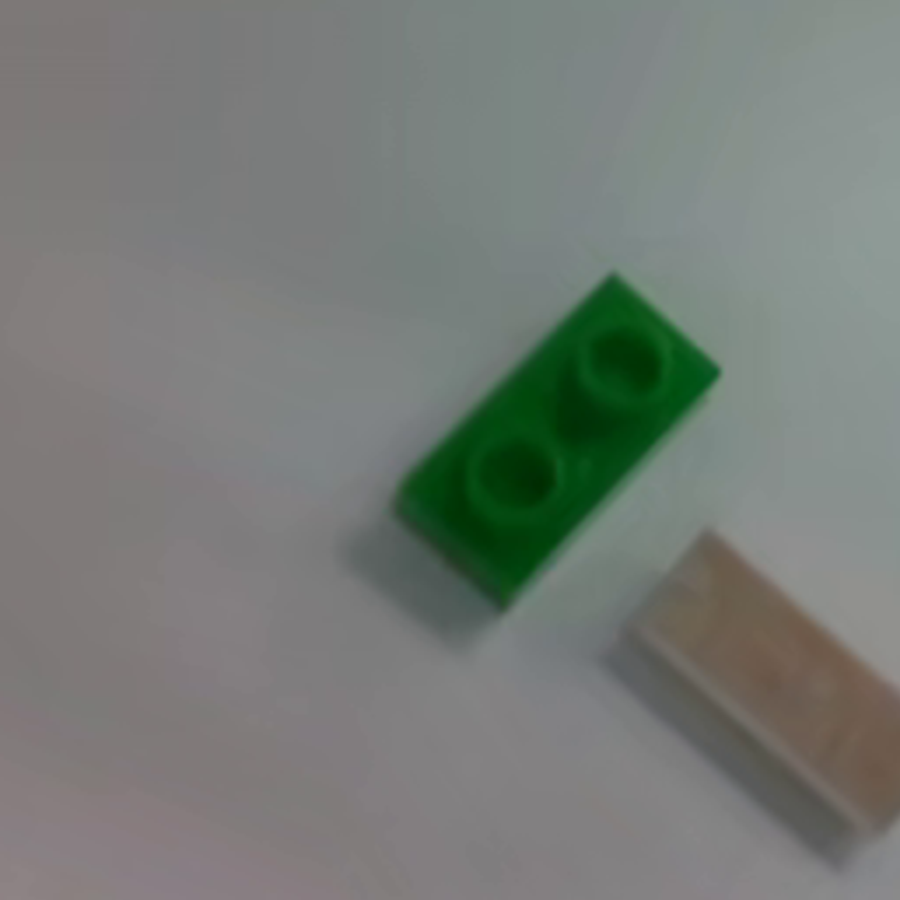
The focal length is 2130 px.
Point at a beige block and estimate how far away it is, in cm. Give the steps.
Location: (845, 737)
Edges: (750, 737), (835, 638)
Span in pixels = √((835 - 750)² + (737 - 638)²) = 130 px
Physical span ≈ 1.2 cm
Depth = focal length · physical span / span in pixels = 2130 · 1.2 / 130 = 19.7 cm
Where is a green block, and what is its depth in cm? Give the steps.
Location: (527, 467)
Edges: (444, 555), (667, 318)
Span in pixels = √((667 - 444)² + (555 - 318)²) = 325 px
Physical span ≈ 3.1 cm
Depth = focal length · physical span / span in pixels = 2130 · 3.1 / 325 = 20.3 cm
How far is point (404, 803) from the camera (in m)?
0.195
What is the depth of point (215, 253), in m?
0.212
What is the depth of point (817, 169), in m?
0.229
